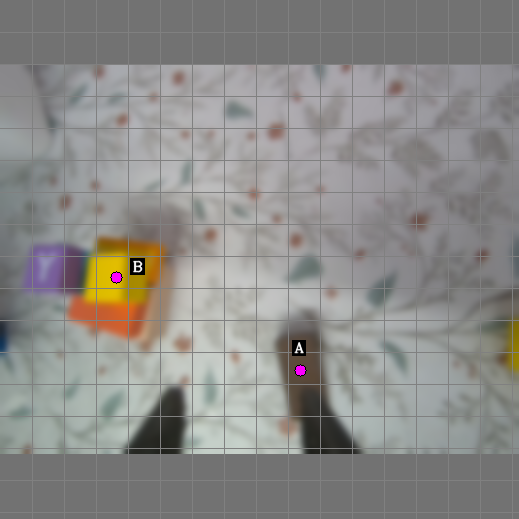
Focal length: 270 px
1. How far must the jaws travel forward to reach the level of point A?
3.0 inches.
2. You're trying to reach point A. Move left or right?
Right.
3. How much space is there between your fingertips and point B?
4.8 inches.
